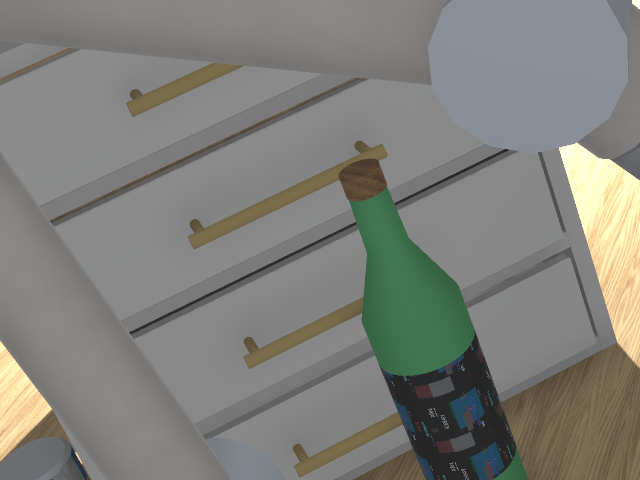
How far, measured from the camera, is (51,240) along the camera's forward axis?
79.2 cm

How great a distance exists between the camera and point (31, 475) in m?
1.028

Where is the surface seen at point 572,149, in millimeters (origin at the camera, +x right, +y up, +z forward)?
(301, 108, 1456)

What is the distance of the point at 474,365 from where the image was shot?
35.15 inches

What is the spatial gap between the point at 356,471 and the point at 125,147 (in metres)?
0.358

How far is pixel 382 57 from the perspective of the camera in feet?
1.999

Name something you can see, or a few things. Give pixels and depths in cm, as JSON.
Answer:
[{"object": "bottle", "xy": [427, 345], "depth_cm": 86.8}]

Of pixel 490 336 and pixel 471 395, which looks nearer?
pixel 471 395

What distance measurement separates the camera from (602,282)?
3.877ft

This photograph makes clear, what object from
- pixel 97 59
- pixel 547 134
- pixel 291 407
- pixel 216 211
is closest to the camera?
pixel 547 134

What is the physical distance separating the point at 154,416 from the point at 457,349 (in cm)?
22.1

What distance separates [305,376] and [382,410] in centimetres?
7.4

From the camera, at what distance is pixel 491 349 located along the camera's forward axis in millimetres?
1037

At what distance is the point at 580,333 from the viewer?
3.475 feet

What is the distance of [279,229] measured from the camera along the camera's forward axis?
3.087ft

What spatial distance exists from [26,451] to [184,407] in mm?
187

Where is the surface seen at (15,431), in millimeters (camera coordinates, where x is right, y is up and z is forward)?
(-334, -210, 1341)

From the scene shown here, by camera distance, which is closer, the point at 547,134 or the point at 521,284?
the point at 547,134
